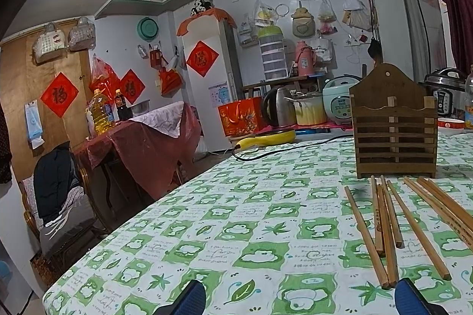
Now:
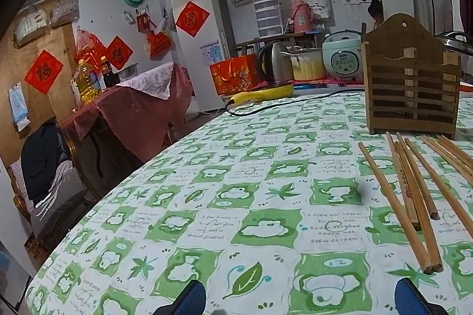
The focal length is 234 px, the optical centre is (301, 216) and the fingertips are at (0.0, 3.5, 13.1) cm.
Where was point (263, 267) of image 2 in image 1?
[256, 283]
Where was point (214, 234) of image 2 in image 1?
[220, 259]
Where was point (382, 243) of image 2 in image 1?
[350, 267]
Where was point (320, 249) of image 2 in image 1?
[300, 271]
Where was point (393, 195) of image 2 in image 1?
[366, 230]
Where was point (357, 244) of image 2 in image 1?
[330, 268]
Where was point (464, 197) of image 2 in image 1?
[431, 228]
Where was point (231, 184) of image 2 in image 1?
[235, 222]
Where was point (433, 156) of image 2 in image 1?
[410, 195]
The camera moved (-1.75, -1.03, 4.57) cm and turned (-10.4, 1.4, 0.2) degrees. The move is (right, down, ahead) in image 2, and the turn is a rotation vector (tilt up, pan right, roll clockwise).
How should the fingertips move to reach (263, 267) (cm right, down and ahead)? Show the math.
Same point in image 1: (256, 283)
Lens distortion: too large to triangulate
Depth ≈ 13.8 cm
Right of the camera = (x − centre x) × depth ÷ focal length = (263 − 301) × 13.8 ÷ 234 = -2.2 cm
Down from the camera = (y − centre y) × depth ÷ focal length = (267 − 216) × 13.8 ÷ 234 = 3.0 cm
Offset = (right, down, depth) − fingertips = (-2.2, 3.0, 13.8) − (0.0, 3.5, 13.1) = (-2.2, -0.5, 0.7) cm
Is that point where the fingertips would close? maybe
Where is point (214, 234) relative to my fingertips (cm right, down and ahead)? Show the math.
Same point in image 1: (220, 259)
Lens distortion: too large to triangulate
Depth ≈ 16.7 cm
Right of the camera ≈ -6.5 cm
Down from the camera ≈ 1.4 cm
Offset = (right, down, depth) − fingertips = (-6.5, 1.4, 16.7) − (0.0, 3.5, 13.1) = (-6.5, -2.1, 3.6) cm
Is that point where the fingertips would close? no
